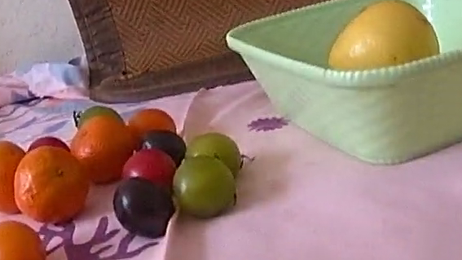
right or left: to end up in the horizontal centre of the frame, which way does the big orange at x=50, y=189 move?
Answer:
right
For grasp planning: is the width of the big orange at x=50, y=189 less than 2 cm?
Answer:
no
